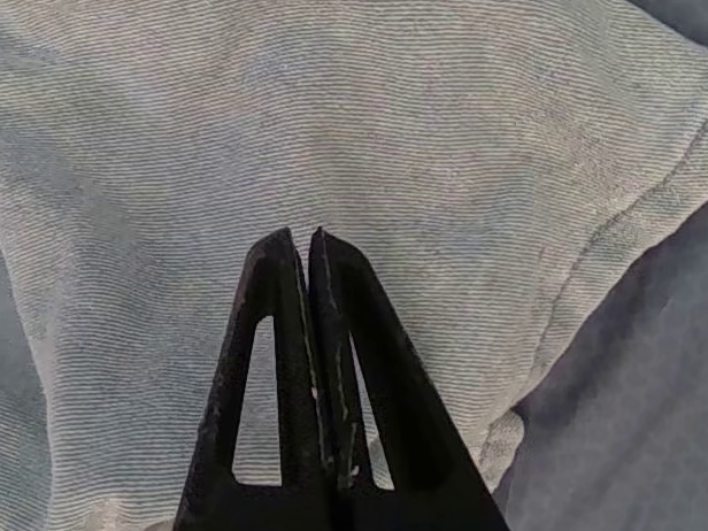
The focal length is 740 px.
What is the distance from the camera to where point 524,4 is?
0.606ft

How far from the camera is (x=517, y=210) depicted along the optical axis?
20.2 centimetres

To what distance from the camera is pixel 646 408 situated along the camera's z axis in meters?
0.260

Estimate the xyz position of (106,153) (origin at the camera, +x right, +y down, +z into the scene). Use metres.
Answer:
(-0.074, -0.033, 0.211)

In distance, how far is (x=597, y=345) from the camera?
0.257 meters

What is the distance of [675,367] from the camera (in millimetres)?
253

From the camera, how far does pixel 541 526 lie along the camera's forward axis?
28.2 cm

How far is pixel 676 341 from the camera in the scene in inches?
9.88

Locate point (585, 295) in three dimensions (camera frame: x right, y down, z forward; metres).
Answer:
(0.060, 0.008, 0.208)

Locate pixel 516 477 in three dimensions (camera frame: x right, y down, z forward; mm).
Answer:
(57, 76, 277)

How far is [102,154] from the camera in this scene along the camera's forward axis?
211mm

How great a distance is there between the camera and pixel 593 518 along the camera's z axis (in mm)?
278

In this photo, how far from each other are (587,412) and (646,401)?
1.8cm
